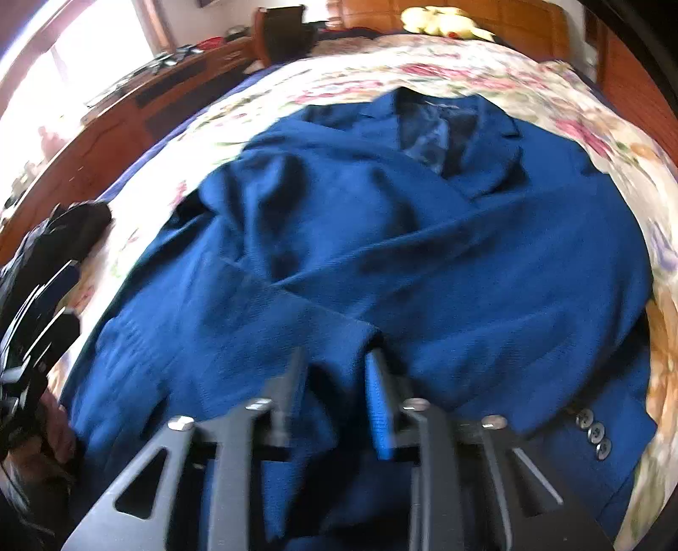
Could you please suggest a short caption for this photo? Folding a blue jacket on a bed
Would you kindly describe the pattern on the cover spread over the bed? It has a colourful floral pattern on a cream background.
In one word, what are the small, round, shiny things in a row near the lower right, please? Buttons
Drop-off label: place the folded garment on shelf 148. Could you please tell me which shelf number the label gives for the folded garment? Shelf 148
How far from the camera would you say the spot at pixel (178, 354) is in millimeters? 149 mm.
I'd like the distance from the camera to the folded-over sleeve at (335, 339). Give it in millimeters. 129 mm.
